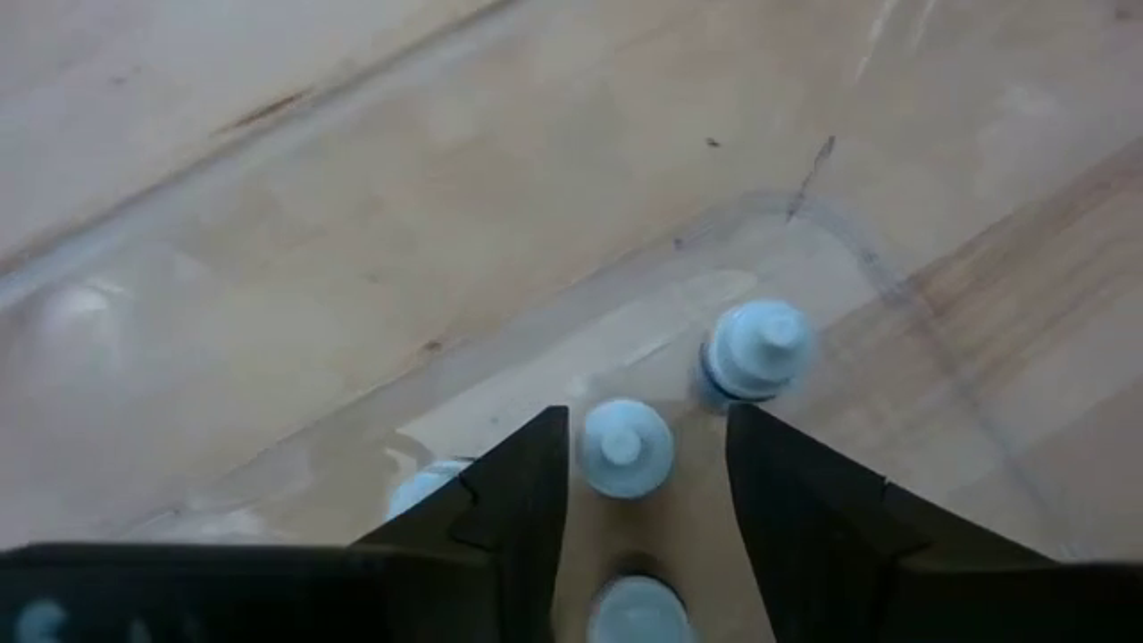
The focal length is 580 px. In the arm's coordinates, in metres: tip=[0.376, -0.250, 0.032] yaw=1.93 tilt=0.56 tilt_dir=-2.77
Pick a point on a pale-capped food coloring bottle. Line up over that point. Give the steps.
Pale-capped food coloring bottle: at (624, 445)
Going straight down, the gripper lands at: (630, 428)
Error right in the picture ≈ -0.002 m
Error up in the picture ≈ -0.003 m
Picture right, in the arm's axes = (cos(yaw), sin(yaw)) = (cos(1.93), sin(1.93)) = (-0.352, 0.936)
Picture up, in the arm's axes = (-sin(yaw), cos(yaw)) = (-0.936, -0.352)
Move = error right × picture right + error up × picture up = -0.002 × (-0.352, 0.936) + (-0.003) × (-0.936, -0.352) = (0.004, -0.001) m
Goal = tip + move = (0.376, -0.250) + (0.004, -0.001) = (0.380, -0.251) m
Length of the move = √(0.004² + (-0.001)²) = 0.004 m
Lined up before the move (within 0.02 m)? 0.004 < 0.02, so yes
